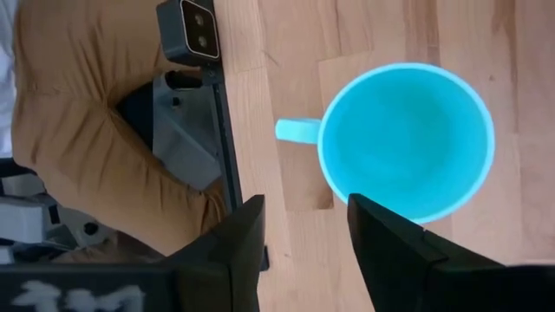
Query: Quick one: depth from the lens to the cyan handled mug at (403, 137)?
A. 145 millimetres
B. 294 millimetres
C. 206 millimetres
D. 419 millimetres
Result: C.
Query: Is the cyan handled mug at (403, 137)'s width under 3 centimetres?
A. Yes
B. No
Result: B.
